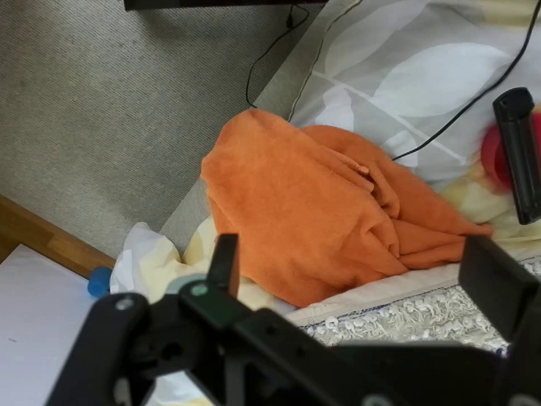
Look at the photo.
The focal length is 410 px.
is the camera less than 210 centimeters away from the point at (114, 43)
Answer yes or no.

Yes

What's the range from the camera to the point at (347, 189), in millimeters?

Approximately 569 millimeters

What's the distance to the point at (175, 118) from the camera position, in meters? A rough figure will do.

Approximately 1.26 meters

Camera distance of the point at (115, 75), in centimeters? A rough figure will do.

Approximately 120 centimeters

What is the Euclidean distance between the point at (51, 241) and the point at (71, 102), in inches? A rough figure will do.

Approximately 19 inches

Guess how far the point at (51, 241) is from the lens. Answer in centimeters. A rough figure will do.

Approximately 137 centimeters

